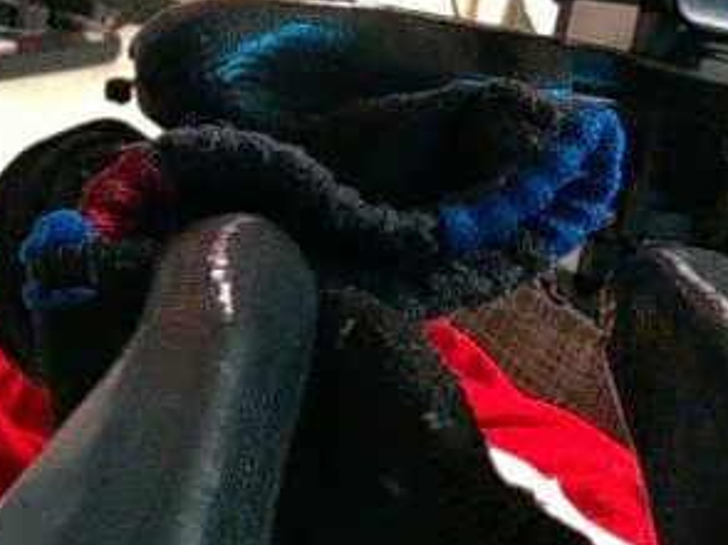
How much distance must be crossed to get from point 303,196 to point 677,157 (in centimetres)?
7.4

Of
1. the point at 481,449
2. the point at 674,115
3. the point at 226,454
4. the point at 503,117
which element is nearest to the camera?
the point at 226,454

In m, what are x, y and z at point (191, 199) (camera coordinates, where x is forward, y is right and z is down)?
(0.115, -0.019, -0.008)

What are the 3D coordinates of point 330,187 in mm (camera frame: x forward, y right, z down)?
(116, -4, -10)

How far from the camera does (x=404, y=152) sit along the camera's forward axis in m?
0.123

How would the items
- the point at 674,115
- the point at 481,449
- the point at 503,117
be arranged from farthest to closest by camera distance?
the point at 674,115, the point at 503,117, the point at 481,449

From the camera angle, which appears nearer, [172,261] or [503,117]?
[172,261]

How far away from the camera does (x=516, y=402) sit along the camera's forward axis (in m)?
0.558

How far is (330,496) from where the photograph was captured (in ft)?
0.321

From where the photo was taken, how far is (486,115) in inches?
4.80

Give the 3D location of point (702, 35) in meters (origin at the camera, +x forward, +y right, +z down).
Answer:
(0.149, 0.051, -0.036)

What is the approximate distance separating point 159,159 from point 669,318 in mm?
58

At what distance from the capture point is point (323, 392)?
99 millimetres

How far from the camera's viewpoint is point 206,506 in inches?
2.54

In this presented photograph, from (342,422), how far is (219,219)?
0.97 inches

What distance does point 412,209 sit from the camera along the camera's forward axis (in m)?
0.121

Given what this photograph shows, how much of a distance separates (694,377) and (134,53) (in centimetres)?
8.2

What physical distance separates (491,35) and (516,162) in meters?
0.031

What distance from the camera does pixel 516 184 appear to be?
119 millimetres

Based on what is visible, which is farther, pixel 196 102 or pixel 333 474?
pixel 196 102

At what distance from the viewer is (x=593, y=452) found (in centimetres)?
55.0

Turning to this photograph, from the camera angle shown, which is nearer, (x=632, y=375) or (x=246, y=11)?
(x=632, y=375)
